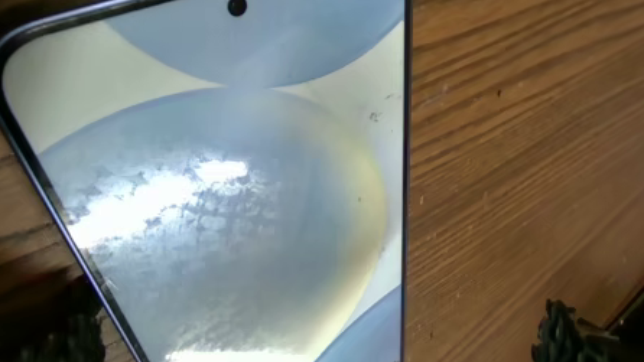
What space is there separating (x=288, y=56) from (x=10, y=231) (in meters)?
0.058

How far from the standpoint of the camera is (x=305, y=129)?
0.325ft

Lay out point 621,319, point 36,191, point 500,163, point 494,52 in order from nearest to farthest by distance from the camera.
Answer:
point 36,191, point 494,52, point 500,163, point 621,319

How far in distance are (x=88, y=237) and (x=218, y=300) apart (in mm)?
35

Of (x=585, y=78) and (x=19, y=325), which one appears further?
(x=585, y=78)

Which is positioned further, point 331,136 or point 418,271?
point 418,271

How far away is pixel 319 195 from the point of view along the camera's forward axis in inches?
4.35

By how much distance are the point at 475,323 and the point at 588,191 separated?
86 mm

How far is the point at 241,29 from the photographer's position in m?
0.080

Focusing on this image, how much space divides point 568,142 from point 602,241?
0.126 m

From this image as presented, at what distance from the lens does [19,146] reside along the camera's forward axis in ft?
0.231

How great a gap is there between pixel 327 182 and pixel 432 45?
0.045 meters

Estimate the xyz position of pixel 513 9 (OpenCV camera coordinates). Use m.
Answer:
(0.054, -0.048, 0.130)

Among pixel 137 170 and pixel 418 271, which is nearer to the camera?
pixel 137 170

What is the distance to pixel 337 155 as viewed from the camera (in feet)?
0.353

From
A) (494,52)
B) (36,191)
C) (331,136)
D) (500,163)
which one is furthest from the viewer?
(500,163)

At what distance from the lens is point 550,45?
0.150 m

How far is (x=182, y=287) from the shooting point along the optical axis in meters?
0.100

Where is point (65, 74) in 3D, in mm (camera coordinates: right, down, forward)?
(-39, -16, 70)

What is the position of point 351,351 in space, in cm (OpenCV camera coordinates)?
(0.9, 5.5, 15.3)

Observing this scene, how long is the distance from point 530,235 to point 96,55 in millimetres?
198

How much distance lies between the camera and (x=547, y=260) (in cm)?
24.1

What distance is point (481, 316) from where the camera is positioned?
0.224m
